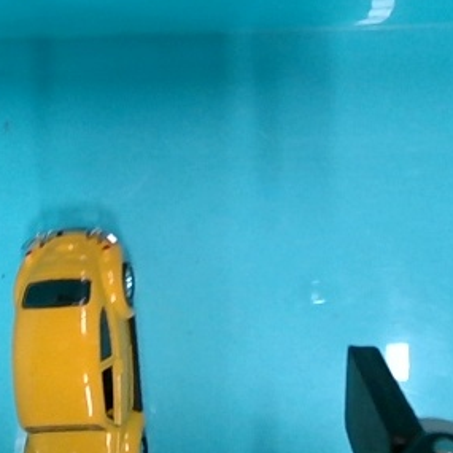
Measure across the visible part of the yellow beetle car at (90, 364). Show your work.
True size ≈ 4.9 cm
Edge pixels: (14, 370), (137, 361)
Size in the image = √((137 - 14)² + (370 - 361)²) = 123 px
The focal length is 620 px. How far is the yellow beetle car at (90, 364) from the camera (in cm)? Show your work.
Depth = focal length · true size / size in the image = 620 · 4.9 / 123 = 24.7 cm
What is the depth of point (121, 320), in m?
0.249
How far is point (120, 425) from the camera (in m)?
0.240
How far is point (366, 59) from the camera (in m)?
0.259
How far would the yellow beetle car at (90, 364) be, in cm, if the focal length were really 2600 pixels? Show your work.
Depth = focal length · true size / size in the image = 2600 · 4.9 / 123 = 103.6 cm
